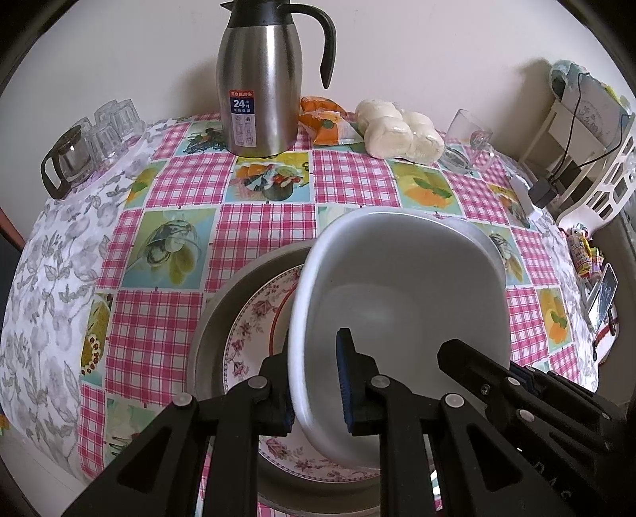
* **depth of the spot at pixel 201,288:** 10 inches.
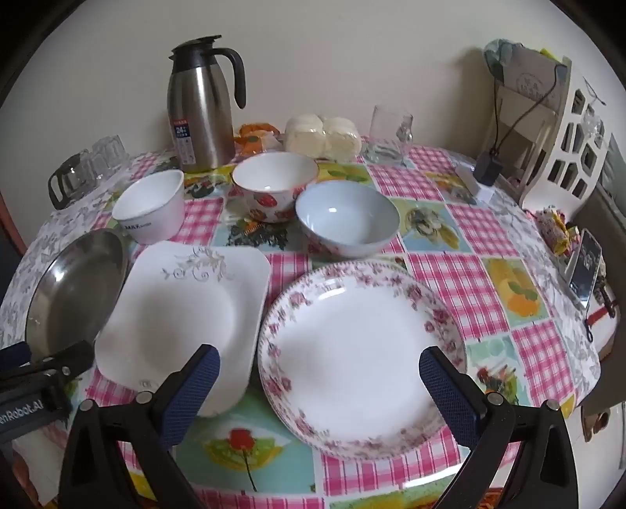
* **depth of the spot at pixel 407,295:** 10 inches.
